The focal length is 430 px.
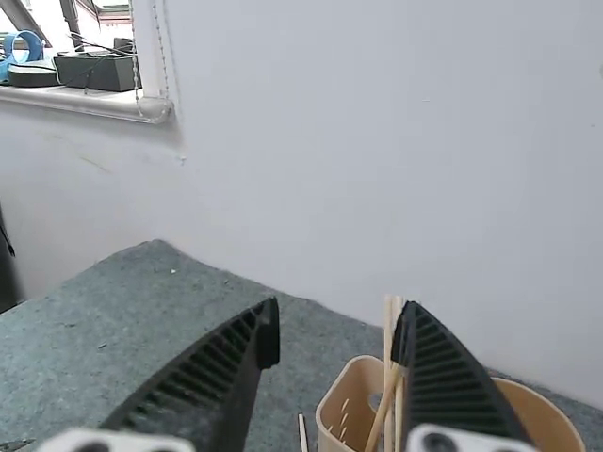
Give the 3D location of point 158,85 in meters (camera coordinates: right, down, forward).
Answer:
(-0.208, -0.206, 0.644)

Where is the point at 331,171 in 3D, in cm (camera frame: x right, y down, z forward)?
(4.3, -6.5, 54.9)

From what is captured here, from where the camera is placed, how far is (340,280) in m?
0.612

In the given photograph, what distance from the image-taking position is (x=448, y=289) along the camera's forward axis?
525 mm

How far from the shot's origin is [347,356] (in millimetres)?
531

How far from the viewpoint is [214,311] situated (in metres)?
0.609

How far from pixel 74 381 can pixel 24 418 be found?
61mm

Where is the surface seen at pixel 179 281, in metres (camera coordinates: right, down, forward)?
(-0.188, 0.093, 0.680)

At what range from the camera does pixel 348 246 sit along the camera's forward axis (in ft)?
1.909

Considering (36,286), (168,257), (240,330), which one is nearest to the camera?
(240,330)

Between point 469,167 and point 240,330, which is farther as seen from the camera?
point 469,167

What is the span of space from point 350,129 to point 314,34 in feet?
0.371

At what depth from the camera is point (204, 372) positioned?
3.72 inches

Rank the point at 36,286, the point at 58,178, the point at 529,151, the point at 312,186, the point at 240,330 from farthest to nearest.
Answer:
the point at 36,286
the point at 58,178
the point at 312,186
the point at 529,151
the point at 240,330

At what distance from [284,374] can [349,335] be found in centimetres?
10.7

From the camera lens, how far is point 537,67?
38.3cm

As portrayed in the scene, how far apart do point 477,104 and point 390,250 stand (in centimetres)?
20.4

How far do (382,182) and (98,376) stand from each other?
41.7 cm

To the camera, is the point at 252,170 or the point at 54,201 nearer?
the point at 252,170

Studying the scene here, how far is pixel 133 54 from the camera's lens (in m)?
0.650

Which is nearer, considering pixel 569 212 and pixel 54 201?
pixel 569 212

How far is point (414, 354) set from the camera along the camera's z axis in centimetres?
10.1

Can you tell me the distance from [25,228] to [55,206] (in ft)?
0.740
